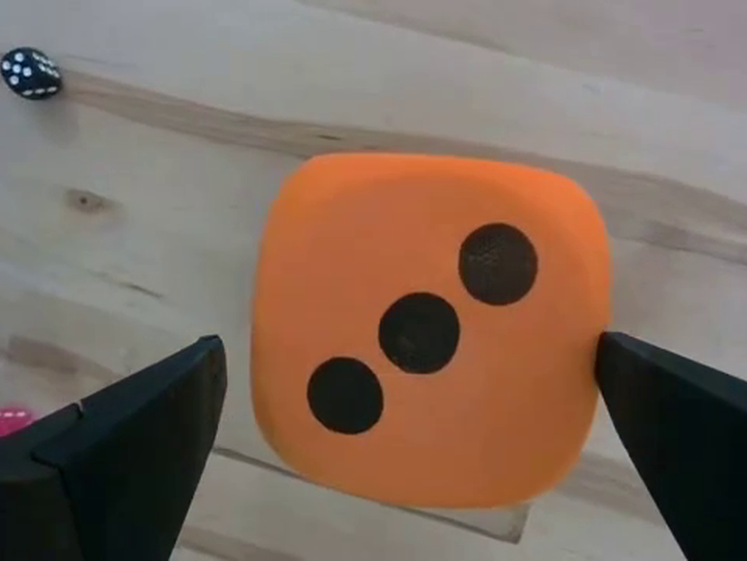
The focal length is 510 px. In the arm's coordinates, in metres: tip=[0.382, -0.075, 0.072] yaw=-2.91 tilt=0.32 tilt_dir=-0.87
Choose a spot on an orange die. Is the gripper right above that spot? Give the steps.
Orange die: at (433, 310)
Spot straight below the gripper: (427, 361)
Error right in the picture ≈ 0.001 m
Error up in the picture ≈ 0.012 m
Picture right, in the arm's axes = (cos(yaw), sin(yaw)) = (cos(-2.91), sin(-2.91)) = (-0.973, -0.230)
Picture up, in the arm's axes = (-sin(yaw), cos(yaw)) = (0.230, -0.973)
Move = error right * picture right + error up * picture up = 0.001 * (-0.973, -0.230) + 0.012 * (0.230, -0.973) = (0.002, -0.012) m
Goal = tip + move = (0.382, -0.075) + (0.002, -0.012) = (0.384, -0.087) m
Distance to move = sqrt(0.002^2 + (-0.012)^2) = 0.012 m
Lined up (within 0.02 m)? 0.012 < 0.02, so yes
